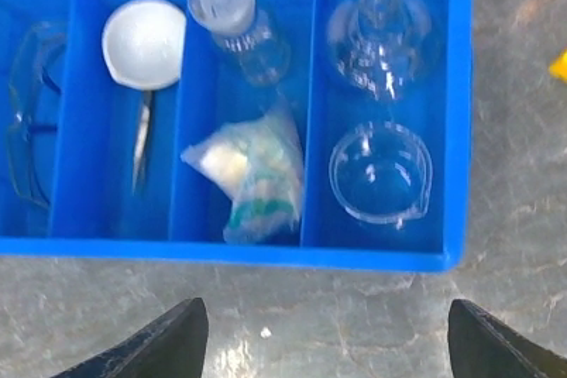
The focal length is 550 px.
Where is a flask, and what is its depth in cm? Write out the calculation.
Location: (378, 33)
Edges: (347, 0), (421, 74)
Apparent size = √((421 - 347)² + (74 - 0)²) = 105 px
Real size ≈ 6.4 cm
Distance = focal length · real size / apparent size = 550 · 6.4 / 105 = 33.5 cm
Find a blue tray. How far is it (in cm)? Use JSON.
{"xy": [195, 253], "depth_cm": 30.9}
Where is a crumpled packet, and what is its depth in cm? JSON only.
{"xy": [247, 165], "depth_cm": 35.0}
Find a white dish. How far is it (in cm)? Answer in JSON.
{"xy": [144, 43], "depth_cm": 39.4}
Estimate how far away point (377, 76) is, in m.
0.340
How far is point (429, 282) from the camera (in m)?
0.374
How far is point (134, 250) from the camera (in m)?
0.313
